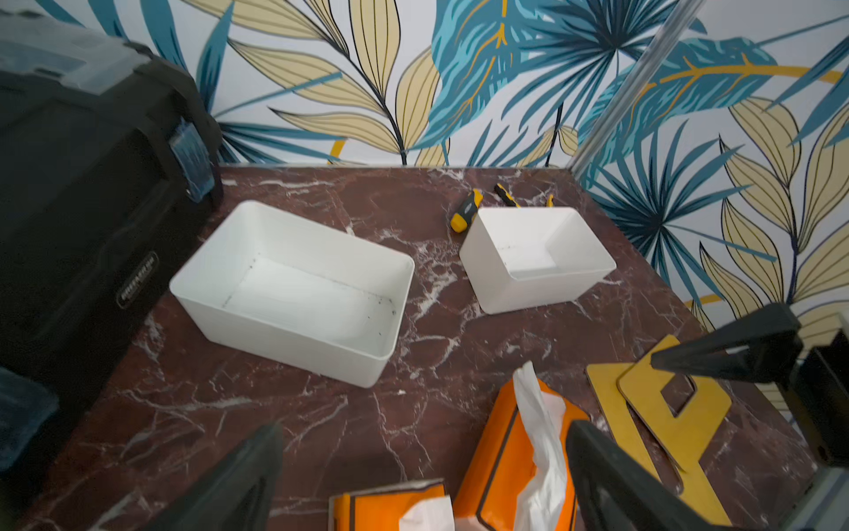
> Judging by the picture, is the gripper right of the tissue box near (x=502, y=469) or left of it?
left
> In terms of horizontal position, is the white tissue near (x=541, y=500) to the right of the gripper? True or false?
true
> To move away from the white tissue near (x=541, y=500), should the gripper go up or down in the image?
up
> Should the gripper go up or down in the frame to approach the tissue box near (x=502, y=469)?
down
